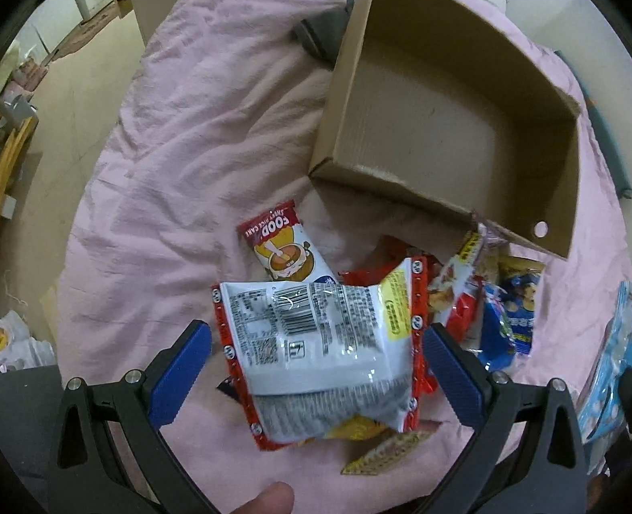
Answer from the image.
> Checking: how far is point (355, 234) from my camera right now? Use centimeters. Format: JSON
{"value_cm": 19.3}
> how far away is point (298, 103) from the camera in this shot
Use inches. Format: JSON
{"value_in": 7.9}
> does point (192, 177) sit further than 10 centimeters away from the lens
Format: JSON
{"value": true}
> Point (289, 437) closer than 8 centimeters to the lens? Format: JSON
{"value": false}
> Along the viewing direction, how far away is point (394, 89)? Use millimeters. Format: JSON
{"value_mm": 195}
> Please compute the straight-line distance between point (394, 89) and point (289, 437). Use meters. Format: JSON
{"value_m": 0.289}
